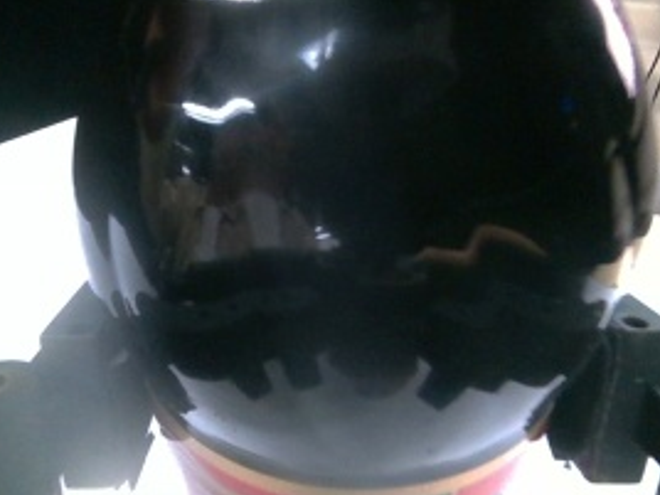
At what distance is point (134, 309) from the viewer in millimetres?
67

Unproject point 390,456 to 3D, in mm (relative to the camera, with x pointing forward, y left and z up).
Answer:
(70, -8, -27)

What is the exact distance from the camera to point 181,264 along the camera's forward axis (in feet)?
0.20

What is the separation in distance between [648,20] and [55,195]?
47.54 inches

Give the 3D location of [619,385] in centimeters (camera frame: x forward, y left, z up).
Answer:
(7.8, -4.0, -1.9)

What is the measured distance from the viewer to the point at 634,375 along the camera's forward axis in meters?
0.08

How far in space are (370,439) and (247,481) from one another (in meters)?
0.02

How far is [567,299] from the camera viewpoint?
0.06 metres

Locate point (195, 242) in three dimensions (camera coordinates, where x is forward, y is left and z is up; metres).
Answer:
(0.058, 0.015, 0.001)

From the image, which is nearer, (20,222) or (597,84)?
(597,84)

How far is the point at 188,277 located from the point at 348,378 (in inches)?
0.85

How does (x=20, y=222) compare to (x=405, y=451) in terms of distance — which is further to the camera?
(x=20, y=222)

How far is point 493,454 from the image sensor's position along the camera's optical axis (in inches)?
2.99

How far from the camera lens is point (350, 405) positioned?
0.06 metres

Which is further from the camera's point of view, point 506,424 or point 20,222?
point 20,222

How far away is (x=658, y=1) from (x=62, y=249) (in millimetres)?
1229

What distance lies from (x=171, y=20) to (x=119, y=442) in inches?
2.37

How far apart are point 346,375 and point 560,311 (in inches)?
1.02

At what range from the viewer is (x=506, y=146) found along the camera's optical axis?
0.06 m

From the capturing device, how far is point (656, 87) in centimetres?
120.2

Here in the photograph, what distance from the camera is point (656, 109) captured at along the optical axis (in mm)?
1237
